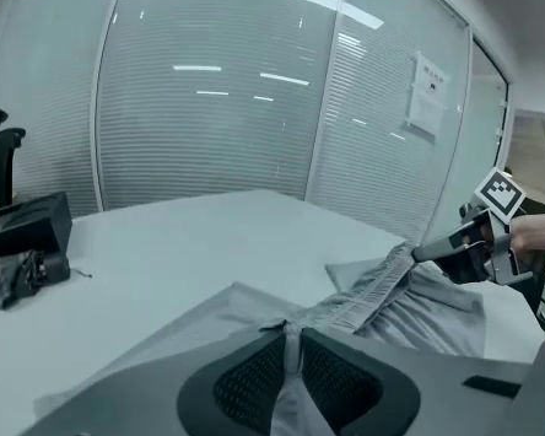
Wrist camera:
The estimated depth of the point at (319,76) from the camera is 75.2 cm.
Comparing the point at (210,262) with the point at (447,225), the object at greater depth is the point at (447,225).
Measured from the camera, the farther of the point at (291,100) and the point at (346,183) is the point at (346,183).
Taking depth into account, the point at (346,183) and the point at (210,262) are 88.3 cm apart.
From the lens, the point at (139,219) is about 40.0 cm away.
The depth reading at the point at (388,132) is 88.2 cm.
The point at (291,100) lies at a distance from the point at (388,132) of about 56.1 cm.
